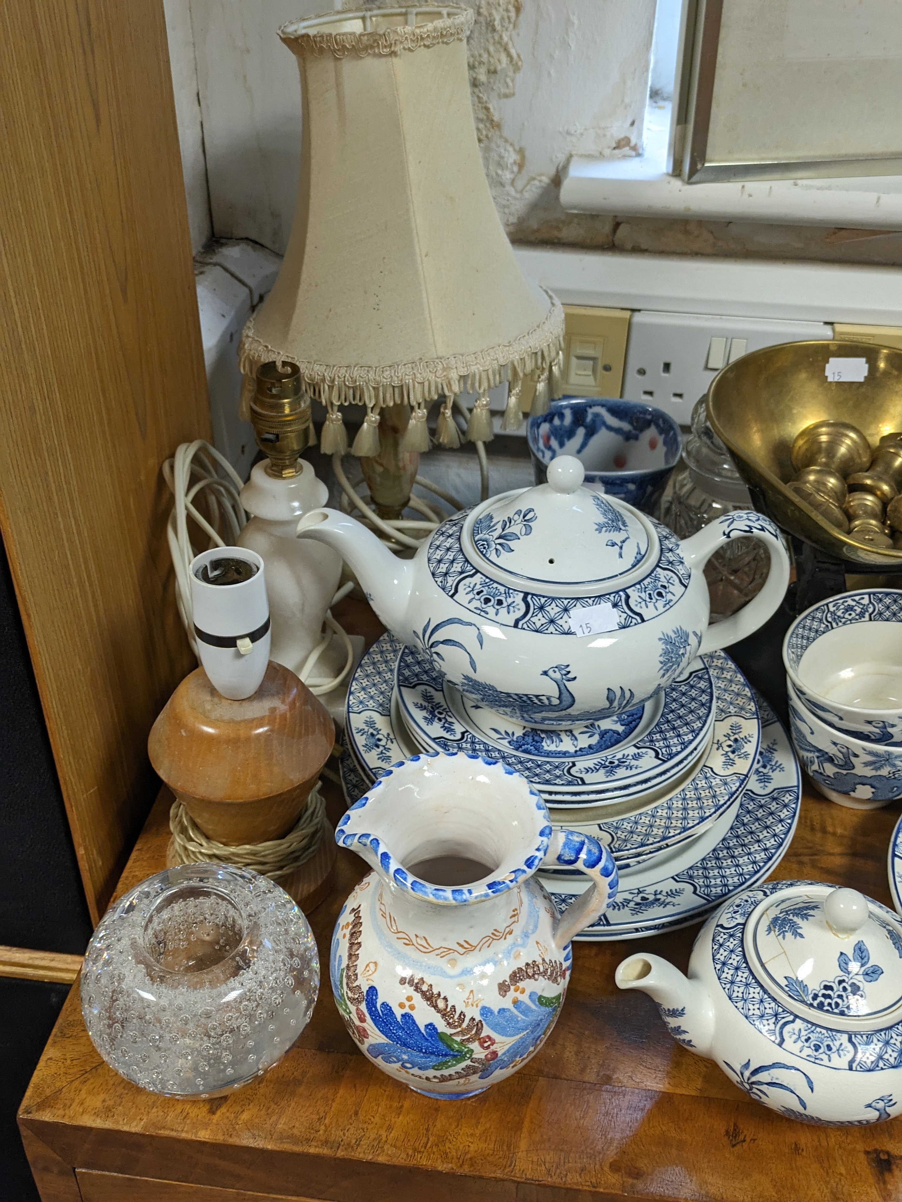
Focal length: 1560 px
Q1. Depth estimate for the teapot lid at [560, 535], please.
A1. 82.6 cm

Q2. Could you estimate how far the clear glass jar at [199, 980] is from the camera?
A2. 75.4 cm

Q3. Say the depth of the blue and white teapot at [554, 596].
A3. 81.3 cm

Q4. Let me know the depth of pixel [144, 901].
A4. 78.3 cm

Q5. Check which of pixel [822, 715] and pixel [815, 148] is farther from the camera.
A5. pixel [815, 148]

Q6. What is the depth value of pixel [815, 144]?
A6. 105.3 cm

